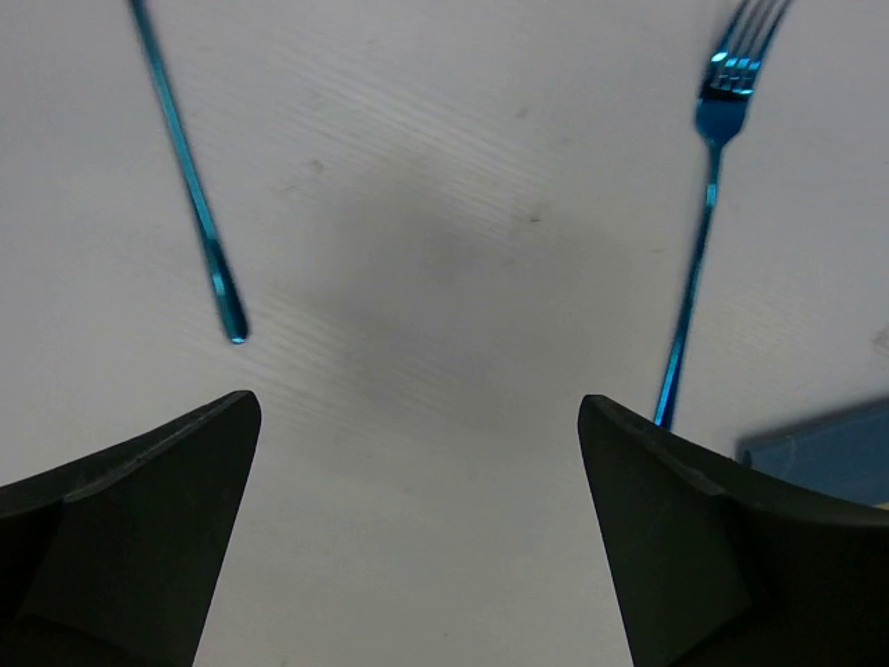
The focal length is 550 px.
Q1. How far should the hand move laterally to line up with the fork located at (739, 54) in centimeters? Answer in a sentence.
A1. In the left-right direction, the fork located at (739, 54) is displaced from the claw by 13.3 cm to the right.

